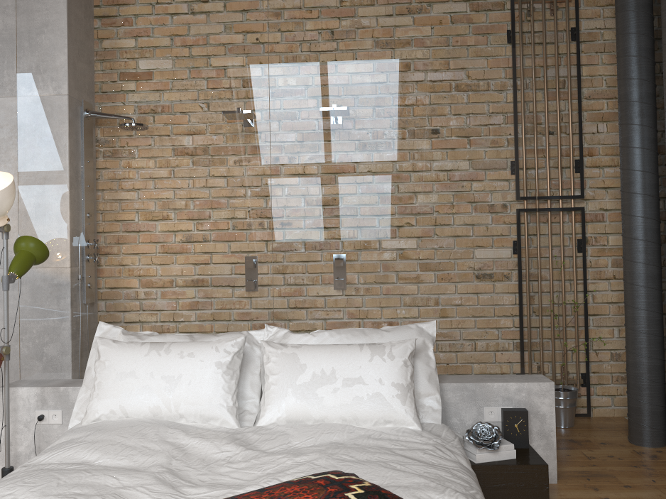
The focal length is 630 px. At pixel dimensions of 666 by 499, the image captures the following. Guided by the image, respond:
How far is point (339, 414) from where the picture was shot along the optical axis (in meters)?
2.72

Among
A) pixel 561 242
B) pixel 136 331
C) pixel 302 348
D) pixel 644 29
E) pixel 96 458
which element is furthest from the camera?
pixel 561 242

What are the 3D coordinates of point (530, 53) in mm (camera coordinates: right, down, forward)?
(1044, -1039, 3346)

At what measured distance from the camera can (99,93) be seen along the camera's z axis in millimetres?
3437

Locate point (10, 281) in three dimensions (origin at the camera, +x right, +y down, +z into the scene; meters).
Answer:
(-1.60, 0.16, 3.10)

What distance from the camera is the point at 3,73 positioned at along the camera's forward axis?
4.11 meters

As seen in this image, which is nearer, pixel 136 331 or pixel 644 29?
pixel 136 331

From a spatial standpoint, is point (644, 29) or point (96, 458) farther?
point (644, 29)

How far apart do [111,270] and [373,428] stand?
169 centimetres

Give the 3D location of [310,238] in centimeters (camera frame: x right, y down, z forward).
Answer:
(-12, -6, 338)

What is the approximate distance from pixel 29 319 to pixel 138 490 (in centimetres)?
180

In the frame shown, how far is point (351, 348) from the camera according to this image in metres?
2.87

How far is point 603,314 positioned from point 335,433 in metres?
2.57

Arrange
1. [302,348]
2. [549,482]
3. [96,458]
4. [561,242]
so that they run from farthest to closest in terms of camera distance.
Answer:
[561,242]
[549,482]
[302,348]
[96,458]

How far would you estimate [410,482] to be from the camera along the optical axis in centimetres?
204

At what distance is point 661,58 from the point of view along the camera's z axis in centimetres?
380

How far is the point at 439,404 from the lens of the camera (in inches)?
116

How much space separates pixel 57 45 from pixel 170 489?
2.57m

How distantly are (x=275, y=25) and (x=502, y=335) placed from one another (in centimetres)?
206

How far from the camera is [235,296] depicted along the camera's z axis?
3.39 meters

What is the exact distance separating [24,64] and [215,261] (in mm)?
1535

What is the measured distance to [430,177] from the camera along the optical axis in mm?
3361
